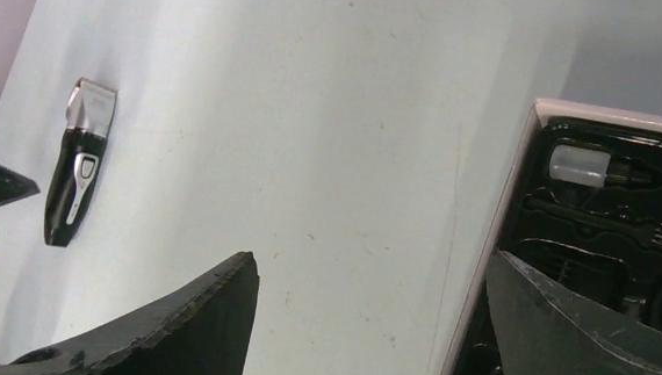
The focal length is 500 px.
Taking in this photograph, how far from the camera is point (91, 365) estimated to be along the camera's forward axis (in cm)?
6.7

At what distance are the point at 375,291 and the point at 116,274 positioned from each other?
289 millimetres

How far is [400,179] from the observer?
0.388 metres

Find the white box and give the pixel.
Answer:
[527, 154]

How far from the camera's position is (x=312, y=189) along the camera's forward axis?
42.5 cm

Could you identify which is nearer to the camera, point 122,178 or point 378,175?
point 378,175

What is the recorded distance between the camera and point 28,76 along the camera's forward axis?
0.698 meters

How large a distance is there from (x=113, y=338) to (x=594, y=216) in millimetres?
257

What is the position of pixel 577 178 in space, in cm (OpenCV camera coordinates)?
(14.1, -0.5, 27.3)

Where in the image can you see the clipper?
[78,159]

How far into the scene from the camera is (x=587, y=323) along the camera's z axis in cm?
8.5

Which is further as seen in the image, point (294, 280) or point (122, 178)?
point (122, 178)

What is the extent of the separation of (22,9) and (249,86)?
51.1 cm

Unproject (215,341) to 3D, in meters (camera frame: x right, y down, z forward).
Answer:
(-0.025, 0.034, 0.110)

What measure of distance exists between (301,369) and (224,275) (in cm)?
29.7

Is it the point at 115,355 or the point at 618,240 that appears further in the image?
the point at 618,240

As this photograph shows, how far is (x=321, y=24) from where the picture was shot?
0.466m

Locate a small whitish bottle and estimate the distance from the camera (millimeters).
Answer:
(578, 165), 273 millimeters

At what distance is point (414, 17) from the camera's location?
41.8 cm

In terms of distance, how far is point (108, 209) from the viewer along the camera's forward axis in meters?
0.551
